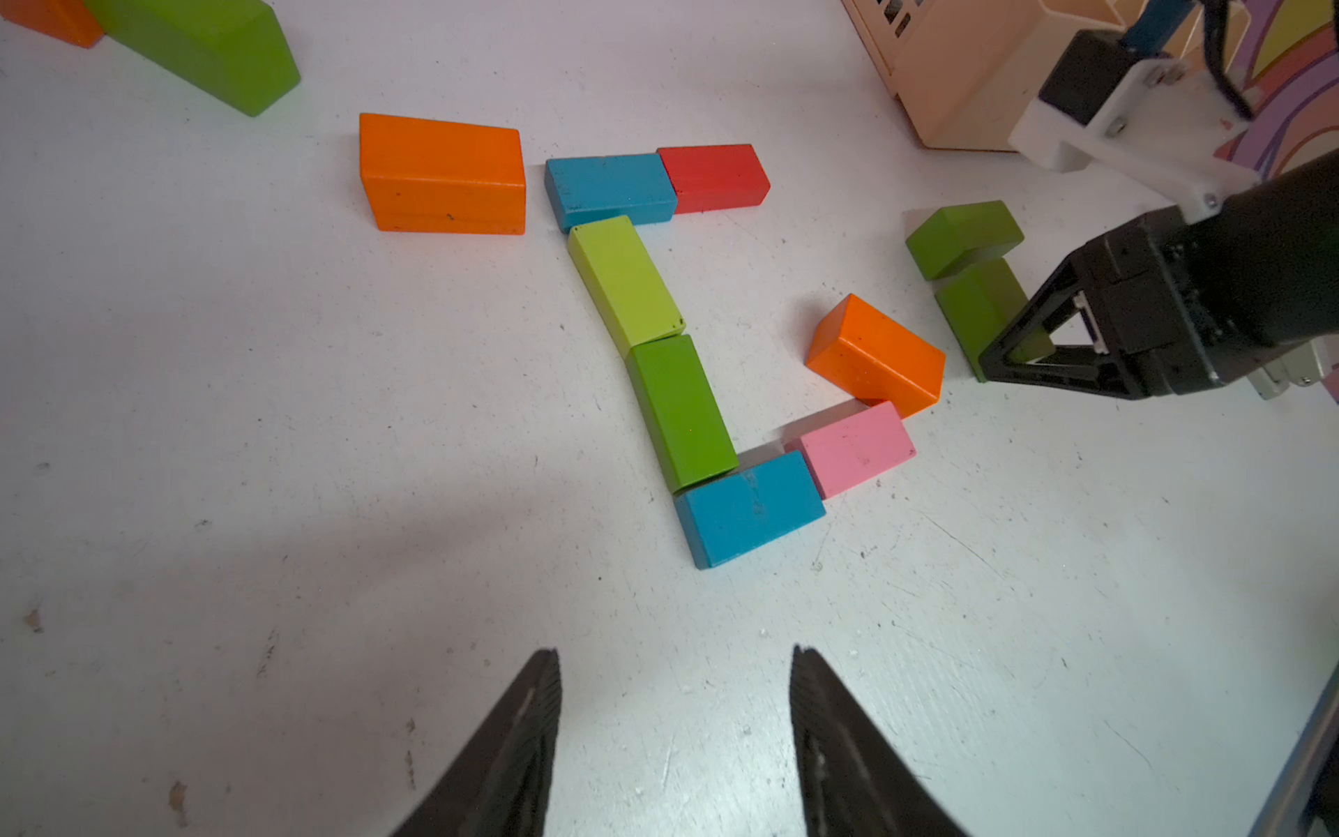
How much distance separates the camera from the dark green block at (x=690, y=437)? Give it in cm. 19.5
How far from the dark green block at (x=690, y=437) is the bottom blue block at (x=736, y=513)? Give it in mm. 34
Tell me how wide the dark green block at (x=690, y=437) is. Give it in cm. 3.1
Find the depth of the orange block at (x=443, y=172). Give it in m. 0.183
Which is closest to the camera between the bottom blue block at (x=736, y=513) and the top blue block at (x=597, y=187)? bottom blue block
